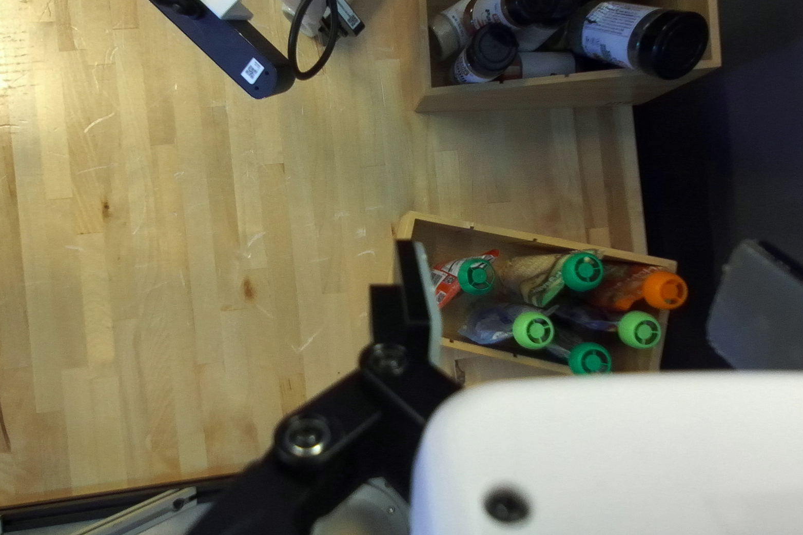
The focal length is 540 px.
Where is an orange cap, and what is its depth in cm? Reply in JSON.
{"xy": [665, 288], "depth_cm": 45.0}
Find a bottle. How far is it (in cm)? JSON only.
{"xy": [648, 39], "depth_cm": 45.4}
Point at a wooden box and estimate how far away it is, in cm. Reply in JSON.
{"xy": [453, 237], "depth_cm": 60.4}
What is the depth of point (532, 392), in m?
0.091
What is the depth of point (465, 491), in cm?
7.4
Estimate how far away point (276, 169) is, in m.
0.595
